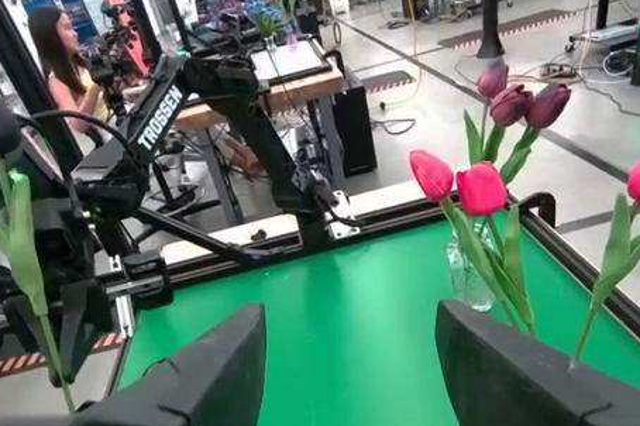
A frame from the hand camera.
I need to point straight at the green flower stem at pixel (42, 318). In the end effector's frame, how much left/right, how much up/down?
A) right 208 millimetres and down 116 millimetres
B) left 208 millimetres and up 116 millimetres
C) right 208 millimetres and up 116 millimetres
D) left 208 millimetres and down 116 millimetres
D
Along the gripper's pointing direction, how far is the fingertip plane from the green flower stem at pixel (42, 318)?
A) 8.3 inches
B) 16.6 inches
A
